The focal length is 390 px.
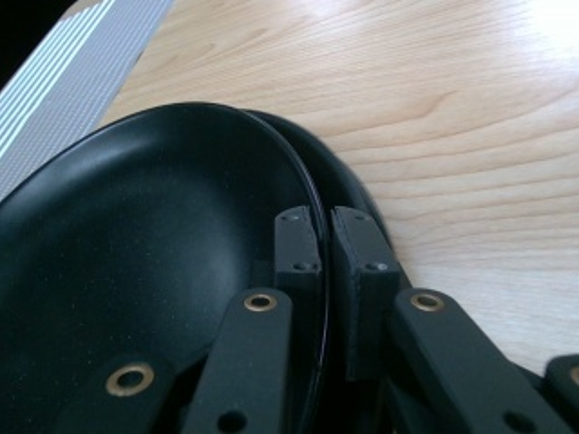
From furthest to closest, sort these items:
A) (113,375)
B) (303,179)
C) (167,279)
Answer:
(167,279)
(303,179)
(113,375)

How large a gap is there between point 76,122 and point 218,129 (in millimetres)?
260

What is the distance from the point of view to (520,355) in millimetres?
114

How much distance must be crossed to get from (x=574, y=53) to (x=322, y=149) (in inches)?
4.39

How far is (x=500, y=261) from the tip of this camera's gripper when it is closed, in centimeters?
6.5

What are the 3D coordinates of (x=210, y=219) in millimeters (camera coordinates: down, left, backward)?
(1, 33, -167)

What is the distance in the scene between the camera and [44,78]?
483 millimetres

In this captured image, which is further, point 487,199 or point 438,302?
point 487,199

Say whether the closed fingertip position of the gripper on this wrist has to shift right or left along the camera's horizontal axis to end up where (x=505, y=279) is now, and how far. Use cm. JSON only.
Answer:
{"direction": "right", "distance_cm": 6.1}

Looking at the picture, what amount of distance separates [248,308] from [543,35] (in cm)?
18.3

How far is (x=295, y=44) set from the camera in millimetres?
258

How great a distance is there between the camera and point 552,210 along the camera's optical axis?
131 millimetres

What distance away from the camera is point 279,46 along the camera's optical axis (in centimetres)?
26.6

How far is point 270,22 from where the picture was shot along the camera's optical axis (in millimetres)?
290

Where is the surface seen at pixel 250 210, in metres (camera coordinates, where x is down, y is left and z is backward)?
(-0.002, 0.015, -0.152)

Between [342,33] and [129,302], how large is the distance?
0.194 m

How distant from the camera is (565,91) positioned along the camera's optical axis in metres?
0.151

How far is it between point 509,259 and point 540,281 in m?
0.011

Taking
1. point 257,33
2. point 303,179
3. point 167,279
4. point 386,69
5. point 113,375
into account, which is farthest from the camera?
point 257,33

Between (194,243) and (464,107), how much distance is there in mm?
130

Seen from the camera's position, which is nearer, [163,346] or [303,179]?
[303,179]

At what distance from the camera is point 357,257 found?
0.077m

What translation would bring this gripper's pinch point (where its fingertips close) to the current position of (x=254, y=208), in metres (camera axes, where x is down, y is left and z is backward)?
(-0.010, 0.022, -0.038)

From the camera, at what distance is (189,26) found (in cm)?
35.8

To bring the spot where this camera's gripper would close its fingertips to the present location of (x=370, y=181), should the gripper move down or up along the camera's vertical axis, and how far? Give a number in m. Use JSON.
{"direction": "up", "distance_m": 0.022}

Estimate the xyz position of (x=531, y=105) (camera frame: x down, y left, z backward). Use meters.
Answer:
(-0.044, -0.096, -0.155)

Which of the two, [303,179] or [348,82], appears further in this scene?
[348,82]
